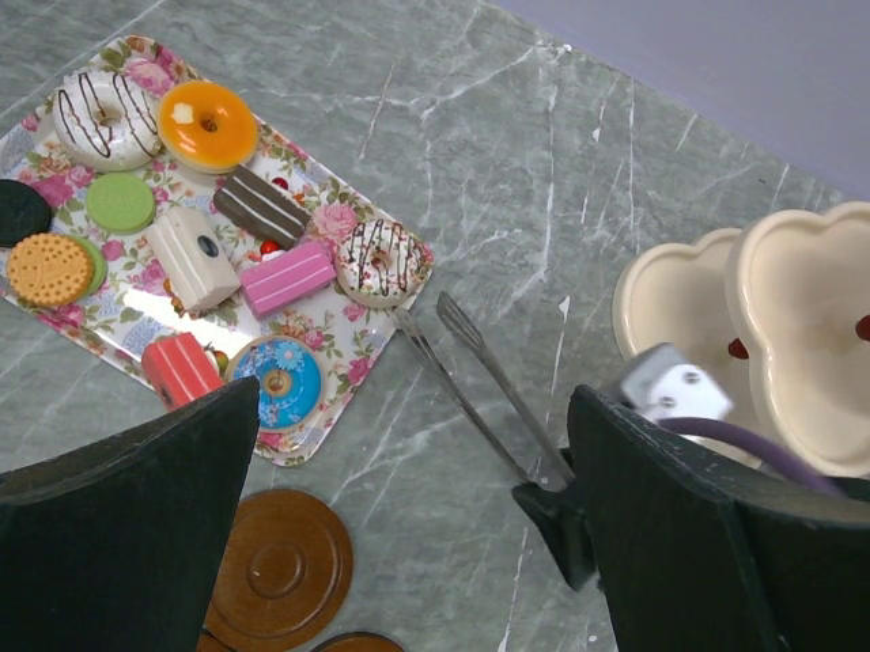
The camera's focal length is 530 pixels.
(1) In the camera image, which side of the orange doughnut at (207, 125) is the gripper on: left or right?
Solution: right
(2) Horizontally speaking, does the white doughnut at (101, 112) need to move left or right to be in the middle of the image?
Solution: right
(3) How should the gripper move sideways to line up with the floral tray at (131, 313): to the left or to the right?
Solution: left
